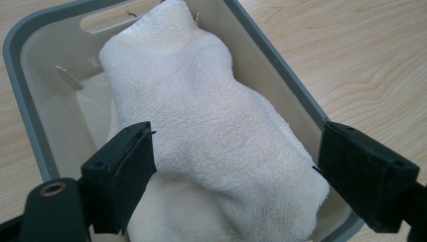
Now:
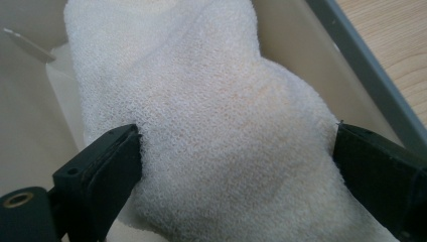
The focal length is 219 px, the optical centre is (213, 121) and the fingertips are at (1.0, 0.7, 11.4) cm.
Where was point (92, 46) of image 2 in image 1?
[127, 71]
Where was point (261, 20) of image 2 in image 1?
[234, 59]
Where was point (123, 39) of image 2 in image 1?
[148, 67]
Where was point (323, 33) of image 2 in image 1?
[272, 68]
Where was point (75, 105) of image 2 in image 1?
[97, 121]
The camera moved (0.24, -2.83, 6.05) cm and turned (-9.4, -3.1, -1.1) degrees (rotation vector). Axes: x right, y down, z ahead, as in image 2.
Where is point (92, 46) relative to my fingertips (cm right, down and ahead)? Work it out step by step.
Match in image 1: (127, 71)
Lens distortion: small
Corrected for the turn = (127, 71) rotated by (9.4, 3.1, 1.1) degrees = (138, 31)
Shift in x = 138 - 92 = 46 px
Pixels from centre = 138 - 213 = -75 px
Depth = (focal length * move right - pixels from centre * move ahead) / shift = (219 * 0.24 - (-75) * 6.05) / 46 = (52.56 - (-453.75)) / 46 = 506.31 / 46 = 11.0 cm
Right of the camera = (x - centre x) * depth / focal length = (92 - 213) * 11.0 / 219 = -6.1 cm
Down from the camera = (y - centre y) * depth / focal length = (46 - 121) * 11.0 / 219 = -3.8 cm
From the fingertips = (right, down, depth) - fingertips = (-6.1, -3.8, 11.0) - (1.0, 0.7, 11.4) = (-7.1, -4.5, -0.4) cm
Between the fingers? no
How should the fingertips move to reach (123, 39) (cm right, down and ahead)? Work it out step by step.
Match in image 1: (148, 67)
Lens distortion: small
Corrected for the turn = (148, 67) rotated by (9.4, 3.1, 1.1) degrees = (159, 27)
Shift in x = 159 - 123 = 36 px
Pixels from centre = 159 - 213 = -54 px
Depth = (focal length * move right - pixels from centre * move ahead) / shift = (219 * 0.24 - (-54) * 6.05) / 36 = (52.56 - (-326.7)) / 36 = 379.26 / 36 = 10.5 cm
Right of the camera = (x - centre x) * depth / focal length = (123 - 213) * 10.5 / 219 = -4.3 cm
Down from the camera = (y - centre y) * depth / focal length = (39 - 121) * 10.5 / 219 = -3.9 cm
From the fingertips = (right, down, depth) - fingertips = (-4.3, -3.9, 10.5) - (1.0, 0.7, 11.4) = (-5.3, -4.6, -0.9) cm
Between the fingers? no
